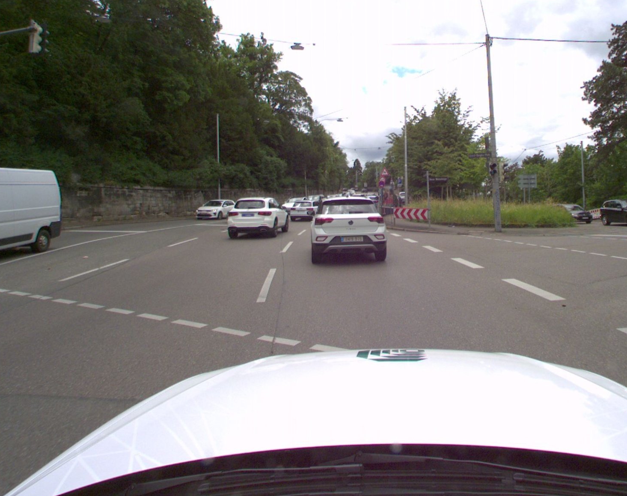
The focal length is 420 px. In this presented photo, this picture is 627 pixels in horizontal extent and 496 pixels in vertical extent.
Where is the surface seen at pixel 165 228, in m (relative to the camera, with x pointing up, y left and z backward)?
(1.12, 7.38, -23.13)

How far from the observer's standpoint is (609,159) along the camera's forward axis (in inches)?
1431

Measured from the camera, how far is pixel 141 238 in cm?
1809

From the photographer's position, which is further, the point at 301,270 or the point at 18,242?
the point at 18,242

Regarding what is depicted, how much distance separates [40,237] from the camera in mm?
13953

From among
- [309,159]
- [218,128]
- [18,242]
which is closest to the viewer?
[18,242]

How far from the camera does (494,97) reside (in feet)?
56.1

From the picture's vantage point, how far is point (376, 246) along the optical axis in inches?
350

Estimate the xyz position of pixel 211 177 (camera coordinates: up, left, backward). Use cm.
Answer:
(608, 837, -3701)

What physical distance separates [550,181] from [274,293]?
66536 millimetres

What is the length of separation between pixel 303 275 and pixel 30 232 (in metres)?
9.30

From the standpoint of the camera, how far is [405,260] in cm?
975

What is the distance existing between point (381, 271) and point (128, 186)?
80.4 ft

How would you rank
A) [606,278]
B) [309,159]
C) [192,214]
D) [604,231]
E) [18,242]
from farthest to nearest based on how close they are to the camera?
[309,159], [192,214], [604,231], [18,242], [606,278]

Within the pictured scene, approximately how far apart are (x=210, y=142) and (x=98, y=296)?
31261 mm

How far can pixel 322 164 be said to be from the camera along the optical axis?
70.8 meters

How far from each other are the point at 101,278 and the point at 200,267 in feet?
6.01

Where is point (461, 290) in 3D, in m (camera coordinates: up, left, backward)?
(-0.67, -2.35, -6.38)

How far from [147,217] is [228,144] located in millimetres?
12149

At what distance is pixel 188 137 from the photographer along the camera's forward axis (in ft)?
112

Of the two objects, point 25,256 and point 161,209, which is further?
point 161,209

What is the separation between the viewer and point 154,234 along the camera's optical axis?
19700 millimetres

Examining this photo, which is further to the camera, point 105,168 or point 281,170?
point 281,170
